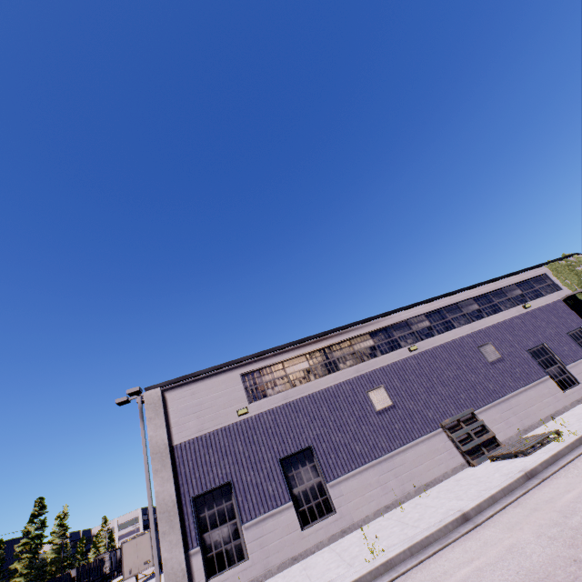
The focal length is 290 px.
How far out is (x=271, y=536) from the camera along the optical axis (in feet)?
34.7

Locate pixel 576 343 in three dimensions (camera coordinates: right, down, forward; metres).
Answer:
(16.85, 3.08, 17.14)

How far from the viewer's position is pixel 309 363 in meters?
14.8

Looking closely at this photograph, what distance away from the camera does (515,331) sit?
17203 mm

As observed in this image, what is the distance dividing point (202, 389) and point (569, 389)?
18.9 m

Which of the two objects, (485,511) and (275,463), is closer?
(485,511)

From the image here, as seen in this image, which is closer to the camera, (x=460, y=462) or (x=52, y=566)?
(x=460, y=462)

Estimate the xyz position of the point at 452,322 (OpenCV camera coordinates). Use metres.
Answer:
(9.58, 1.86, 17.27)

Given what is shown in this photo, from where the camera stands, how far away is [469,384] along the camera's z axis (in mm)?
14930

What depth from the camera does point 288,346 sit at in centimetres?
1499

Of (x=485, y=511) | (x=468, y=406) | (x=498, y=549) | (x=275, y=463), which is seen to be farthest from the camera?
(x=468, y=406)

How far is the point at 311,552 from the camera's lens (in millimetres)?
10453

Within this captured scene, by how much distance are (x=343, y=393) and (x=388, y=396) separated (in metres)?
2.23

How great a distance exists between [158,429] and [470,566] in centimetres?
1097

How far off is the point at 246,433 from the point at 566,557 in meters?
10.2

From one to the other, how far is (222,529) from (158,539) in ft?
88.2

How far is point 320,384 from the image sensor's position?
14.1 m

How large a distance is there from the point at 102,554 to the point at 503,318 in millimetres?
85550

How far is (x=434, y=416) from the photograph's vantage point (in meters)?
13.8

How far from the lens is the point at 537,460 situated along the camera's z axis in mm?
9102

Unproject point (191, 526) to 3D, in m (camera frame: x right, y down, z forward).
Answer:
(-3.60, 8.49, 10.51)

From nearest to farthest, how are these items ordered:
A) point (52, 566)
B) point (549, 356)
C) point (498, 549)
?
point (498, 549)
point (549, 356)
point (52, 566)

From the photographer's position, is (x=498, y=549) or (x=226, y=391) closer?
(x=498, y=549)
